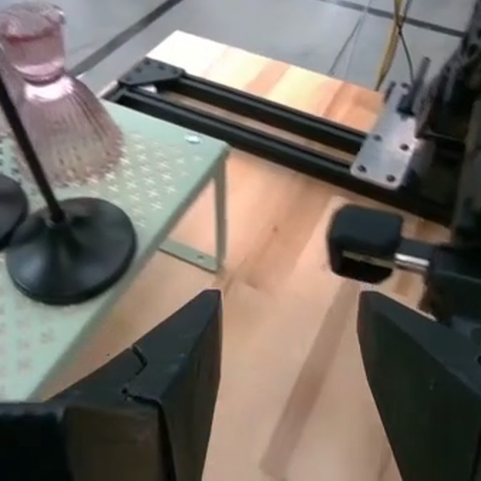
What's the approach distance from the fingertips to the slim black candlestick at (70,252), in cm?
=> 12.2 centimeters
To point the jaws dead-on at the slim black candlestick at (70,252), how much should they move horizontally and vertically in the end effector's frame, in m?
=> left 0.103 meters, then down 0.037 meters
